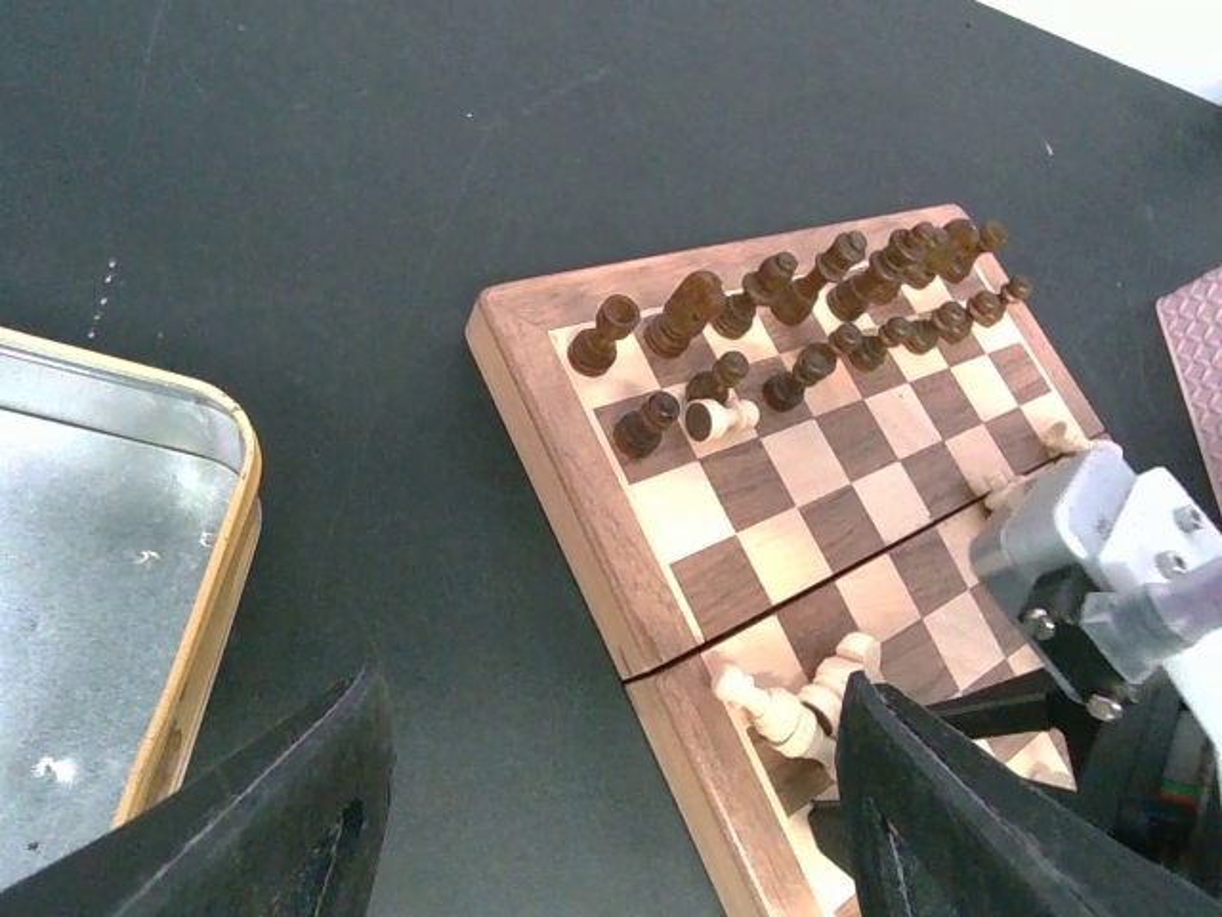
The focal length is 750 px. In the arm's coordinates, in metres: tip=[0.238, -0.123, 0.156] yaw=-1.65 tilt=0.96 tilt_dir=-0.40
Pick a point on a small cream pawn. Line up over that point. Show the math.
Small cream pawn: at (707, 419)
Where the gripper would land: (412, 777)
Gap right in the image ≈ 0.081 m
Gap up in the image ≈ 0.118 m
Image right, in the arm's axes = (cos(yaw), sin(yaw)) = (cos(-1.65), sin(-1.65)) = (-0.079, -0.997)
Image up, in the arm's axes = (-sin(yaw), cos(yaw)) = (0.997, -0.079)
Move = gap right * image right + gap up * image up = 0.081 * (-0.079, -0.997) + 0.118 * (0.997, -0.079) = (0.111, -0.090) m
New position = tip + move = (0.238, -0.123) + (0.111, -0.090) = (0.349, -0.213) m
Distance to move = sqrt(0.111^2 + (-0.090)^2) = 0.143 m
Lined up before moving (within 0.02 m)? 0.143 >= 0.02, so no
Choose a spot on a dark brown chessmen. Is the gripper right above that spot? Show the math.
Dark brown chessmen: at (592, 352)
Where the gripper would land: (412, 777)
Gap right in the image ≈ 0.038 m
Gap up in the image ≈ 0.135 m
Image right, in the arm's axes = (cos(yaw), sin(yaw)) = (cos(-1.65), sin(-1.65)) = (-0.079, -0.997)
Image up, in the arm's axes = (-sin(yaw), cos(yaw)) = (0.997, -0.079)
Move = gap right * image right + gap up * image up = 0.038 * (-0.079, -0.997) + 0.135 * (0.997, -0.079) = (0.132, -0.049) m
New position = tip + move = (0.238, -0.123) + (0.132, -0.049) = (0.370, -0.172) m
Distance to move = sqrt(0.132^2 + (-0.049)^2) = 0.141 m
Lined up (within 0.02 m)? 0.141 >= 0.02, so no
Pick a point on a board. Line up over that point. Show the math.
Board: at (690, 539)
Where the gripper would land: (412, 777)
Gap right in the image ≈ 0.080 m
Gap up in the image ≈ 0.078 m
Image right, in the arm's axes = (cos(yaw), sin(yaw)) = (cos(-1.65), sin(-1.65)) = (-0.079, -0.997)
Image up, in the arm's axes = (-sin(yaw), cos(yaw)) = (0.997, -0.079)
Move = gap right * image right + gap up * image up = 0.080 * (-0.079, -0.997) + 0.078 * (0.997, -0.079) = (0.071, -0.086) m
New position = tip + move = (0.238, -0.123) + (0.071, -0.086) = (0.309, -0.209) m
Distance to move = sqrt(0.071^2 + (-0.086)^2) = 0.112 m
Lined up before moving (within 0.02 m)? 0.112 >= 0.02, so no
